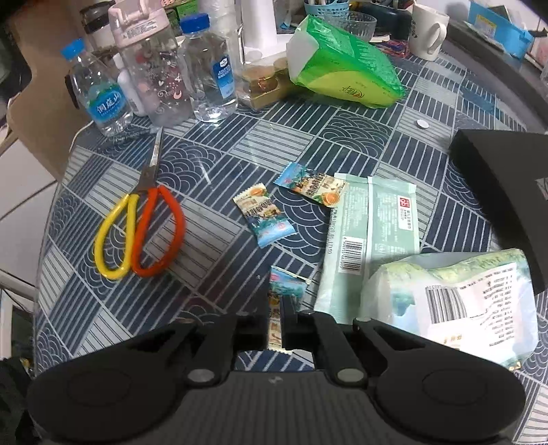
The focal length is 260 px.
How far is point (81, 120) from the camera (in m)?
0.43
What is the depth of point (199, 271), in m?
0.21
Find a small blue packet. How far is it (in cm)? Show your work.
Position in the image: (267, 221)
Edges: (248, 223), (277, 207)
Size in pixels = √((277 - 248)² + (223 - 207)²) = 33 px
Physical size ≈ 2.9 cm
Distance = focal length × physical size / size in pixels = 260 × 2.9 / 33 = 22.8 cm
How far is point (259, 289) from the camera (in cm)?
20.4
